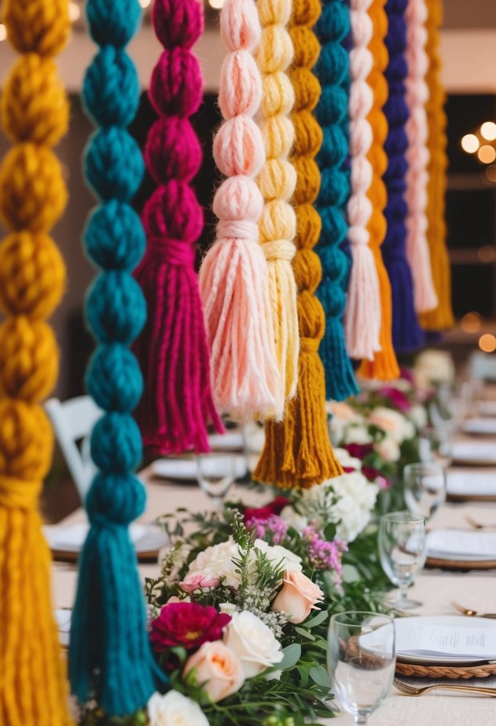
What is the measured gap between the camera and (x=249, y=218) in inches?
47.3

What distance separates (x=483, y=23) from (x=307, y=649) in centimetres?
654

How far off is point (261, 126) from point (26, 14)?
0.47m

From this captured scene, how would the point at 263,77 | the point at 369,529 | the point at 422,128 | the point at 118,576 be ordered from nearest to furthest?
the point at 118,576 < the point at 263,77 < the point at 369,529 < the point at 422,128

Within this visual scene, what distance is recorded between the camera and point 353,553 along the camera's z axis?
181 centimetres

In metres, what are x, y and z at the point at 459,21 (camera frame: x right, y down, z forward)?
(1.39, -2.26, 7.20)

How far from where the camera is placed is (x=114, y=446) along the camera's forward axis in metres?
0.97

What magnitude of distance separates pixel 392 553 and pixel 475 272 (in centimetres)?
595

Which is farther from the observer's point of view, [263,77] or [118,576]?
[263,77]

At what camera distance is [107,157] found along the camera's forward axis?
0.96 meters

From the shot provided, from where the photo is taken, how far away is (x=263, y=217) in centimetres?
129

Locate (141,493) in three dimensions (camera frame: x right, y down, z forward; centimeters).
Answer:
(-9, 12, 98)

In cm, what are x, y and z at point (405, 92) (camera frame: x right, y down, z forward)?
(29, -50, 203)

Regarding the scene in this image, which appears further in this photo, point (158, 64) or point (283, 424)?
point (283, 424)

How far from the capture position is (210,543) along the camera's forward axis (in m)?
1.56

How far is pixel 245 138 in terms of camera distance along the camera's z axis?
1205 millimetres

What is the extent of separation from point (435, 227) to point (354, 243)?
3.15 ft

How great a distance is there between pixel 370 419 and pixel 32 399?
1654mm

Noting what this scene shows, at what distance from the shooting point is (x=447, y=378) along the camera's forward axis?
3995 mm

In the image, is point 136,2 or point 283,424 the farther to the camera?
point 283,424

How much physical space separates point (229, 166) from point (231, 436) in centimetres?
223

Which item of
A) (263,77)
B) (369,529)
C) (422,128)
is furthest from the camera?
(422,128)

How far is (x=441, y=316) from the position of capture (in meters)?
2.46
